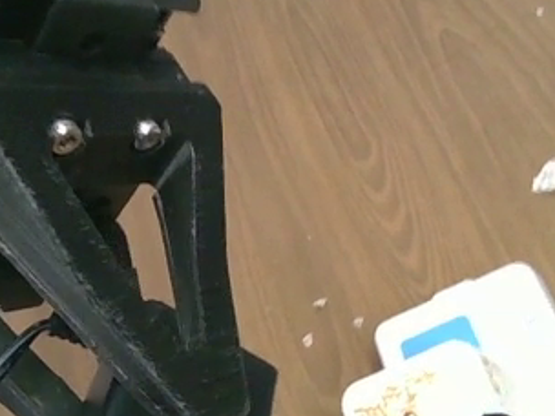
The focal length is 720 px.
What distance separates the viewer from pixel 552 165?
0.371m

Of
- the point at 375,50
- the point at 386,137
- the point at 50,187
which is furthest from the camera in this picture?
the point at 375,50

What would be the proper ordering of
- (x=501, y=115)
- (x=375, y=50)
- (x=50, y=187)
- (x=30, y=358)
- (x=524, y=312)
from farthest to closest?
(x=375, y=50) > (x=501, y=115) > (x=524, y=312) > (x=30, y=358) > (x=50, y=187)

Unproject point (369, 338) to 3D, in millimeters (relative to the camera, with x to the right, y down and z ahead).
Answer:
(47, 69, 385)

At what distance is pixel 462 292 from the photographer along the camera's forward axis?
33.7cm

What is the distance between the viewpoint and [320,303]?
0.408 meters

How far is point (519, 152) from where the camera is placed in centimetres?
38.3

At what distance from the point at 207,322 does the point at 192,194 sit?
0.099 feet

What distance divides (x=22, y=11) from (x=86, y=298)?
0.060 m

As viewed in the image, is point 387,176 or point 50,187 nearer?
point 50,187

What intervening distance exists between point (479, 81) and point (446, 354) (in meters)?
0.197

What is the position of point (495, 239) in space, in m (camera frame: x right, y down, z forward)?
(0.107, 0.016, 0.371)

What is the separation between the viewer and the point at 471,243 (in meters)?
0.376

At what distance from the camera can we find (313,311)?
16.13 inches

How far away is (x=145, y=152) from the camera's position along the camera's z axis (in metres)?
0.156

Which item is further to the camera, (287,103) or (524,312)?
(287,103)

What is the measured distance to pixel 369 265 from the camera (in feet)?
1.320

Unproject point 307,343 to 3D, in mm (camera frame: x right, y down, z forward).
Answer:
(16, 75, 403)

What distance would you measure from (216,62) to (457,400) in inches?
13.70

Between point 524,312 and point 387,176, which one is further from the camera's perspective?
point 387,176

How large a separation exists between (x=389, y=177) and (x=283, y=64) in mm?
129

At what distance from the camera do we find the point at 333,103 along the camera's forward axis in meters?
0.461

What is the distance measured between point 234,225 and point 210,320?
0.322 metres
